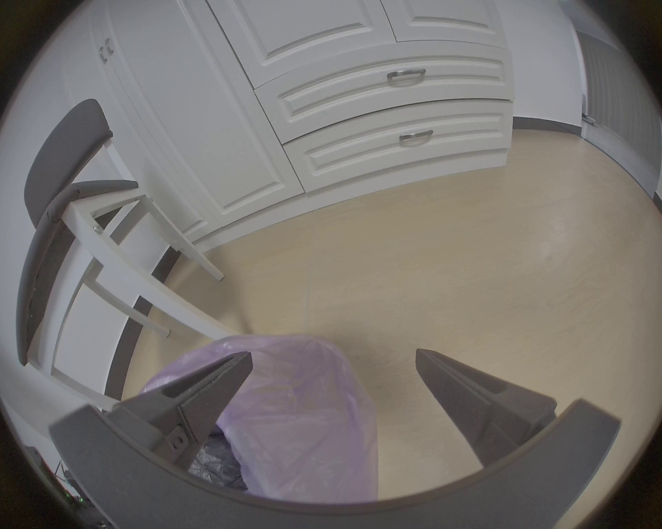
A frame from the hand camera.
Query: I'd like the distance from the camera to pixel [453, 162].
Result: 19.6 inches
Query: From the viewpoint of this shot, is pixel [396, 297] under 8.5 inches away?
Result: no
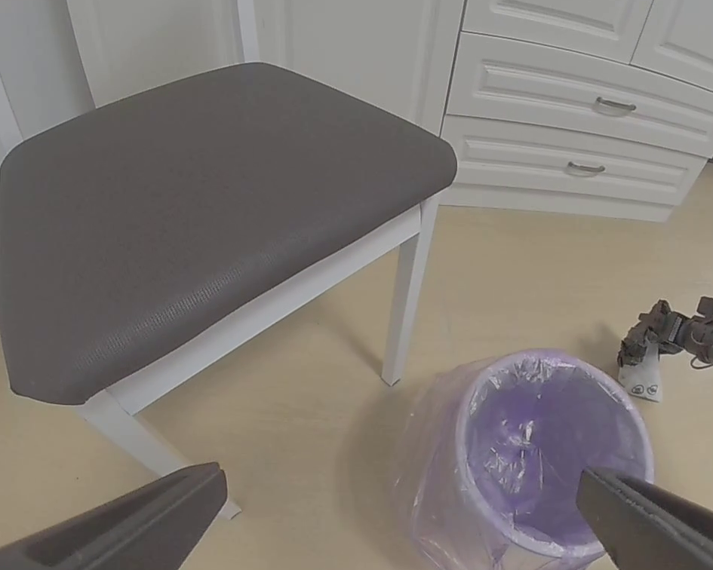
Query: I'd like the distance from the camera to pixel [173, 511].
Result: 2.9 inches
Query: From the viewpoint of this shot, is pixel [490, 294] under 14 inches away?
Result: no
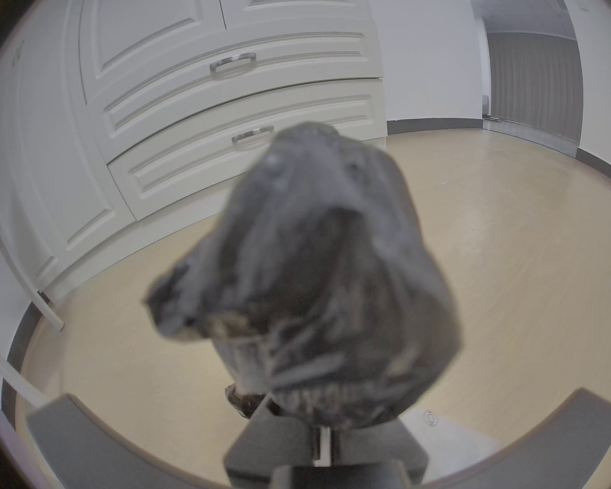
Query: I'd like the distance from the camera to pixel [472, 319].
Result: 5.1 inches
Query: From the viewpoint of this shot, is pixel [207, 365] under 3.2 inches away?
Result: no
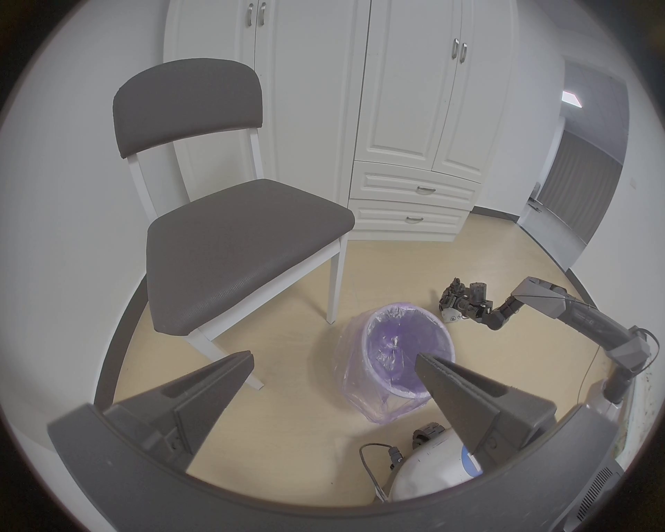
Query: I'd like the distance from the camera to pixel [229, 140].
Result: 22.5 inches
Query: From the viewpoint of this shot, is pixel [309, 296] under 70 inches away?
Result: yes
